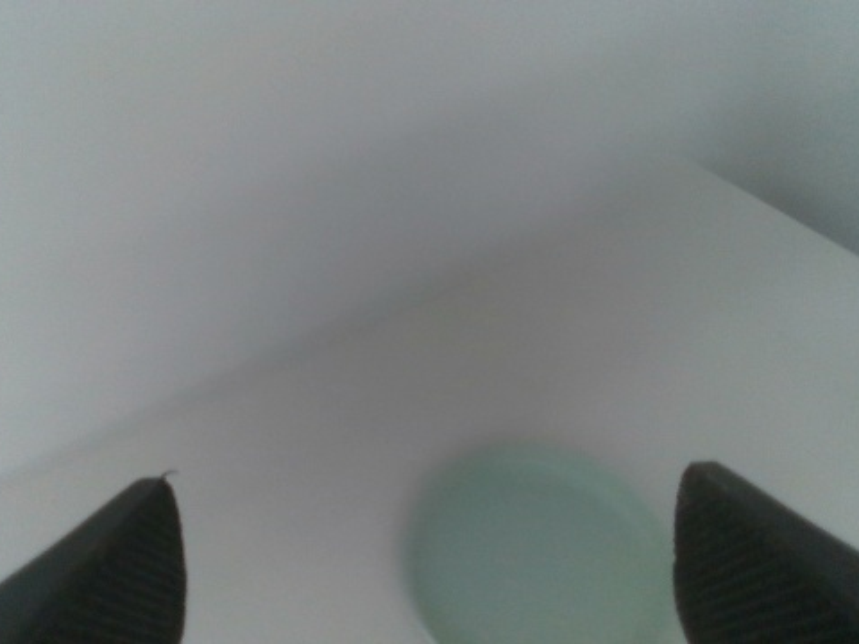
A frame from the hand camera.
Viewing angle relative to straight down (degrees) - 46°
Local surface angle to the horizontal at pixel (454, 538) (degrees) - 1°
